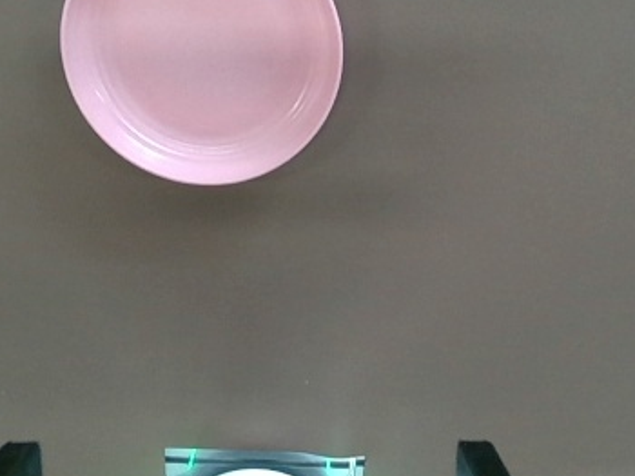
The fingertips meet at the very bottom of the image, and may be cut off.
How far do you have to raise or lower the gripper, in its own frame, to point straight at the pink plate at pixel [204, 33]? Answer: 5.7 in up
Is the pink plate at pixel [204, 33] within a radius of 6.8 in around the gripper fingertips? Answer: no
